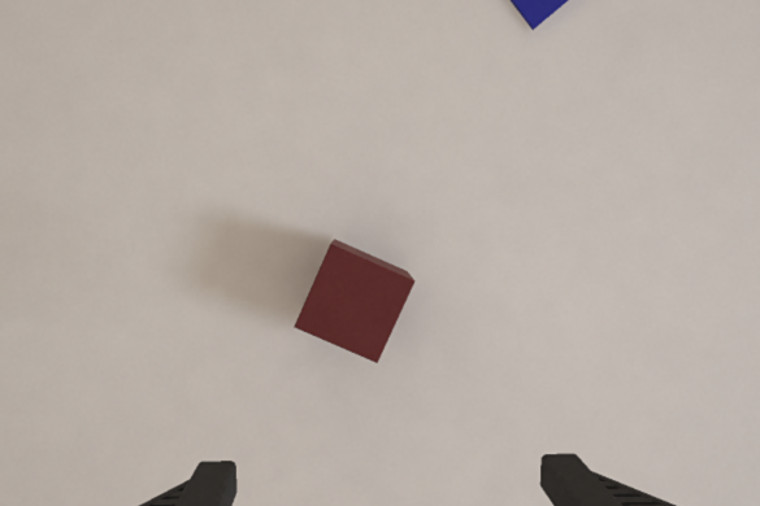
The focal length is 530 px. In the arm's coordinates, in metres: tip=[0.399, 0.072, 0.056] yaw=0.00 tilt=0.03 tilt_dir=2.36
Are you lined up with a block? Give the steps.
Block: at (355, 301)
Going straight down, the gripper lands at: (375, 356)
Error right in the picture: about -0.009 m
Error up in the picture: about 0.032 m
Picture right, in the arm's axes = (cos(yaw), sin(yaw)) = (cos(0.00), sin(0.00)) = (1.000, 0.000)
Picture up, in the arm's axes = (-sin(yaw), cos(yaw)) = (0.000, 1.000)
Move = error right * picture right + error up * picture up = -0.009 * (1.000, 0.000) + 0.032 * (0.000, 1.000) = (-0.009, 0.032) m
Goal = tip + move = (0.399, 0.072) + (-0.009, 0.032) = (0.390, 0.104) m
Length of the move = sqrt((-0.009)^2 + 0.032^2) = 0.033 m
Lined up (within 0.02 m)? 0.033 >= 0.02, so no
